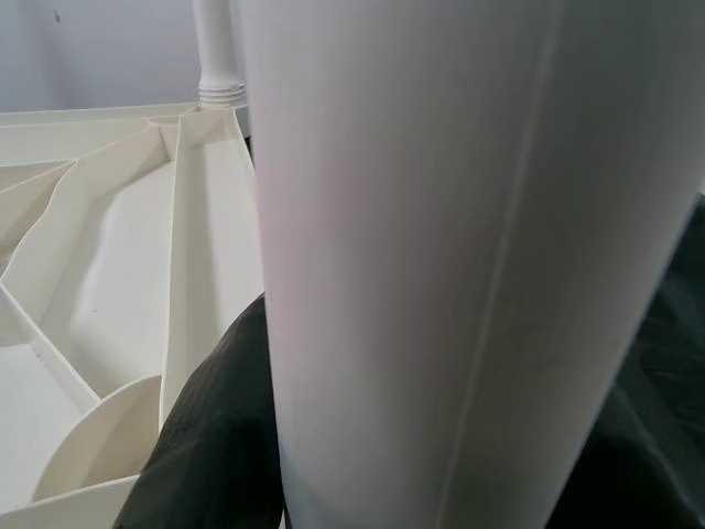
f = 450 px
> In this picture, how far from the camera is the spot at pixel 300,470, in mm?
59 mm
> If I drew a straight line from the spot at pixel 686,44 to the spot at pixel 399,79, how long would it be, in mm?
25 mm
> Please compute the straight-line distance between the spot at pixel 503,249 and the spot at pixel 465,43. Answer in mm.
20 mm
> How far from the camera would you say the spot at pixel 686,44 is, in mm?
39 mm
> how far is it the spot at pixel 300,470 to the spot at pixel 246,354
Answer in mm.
18 mm
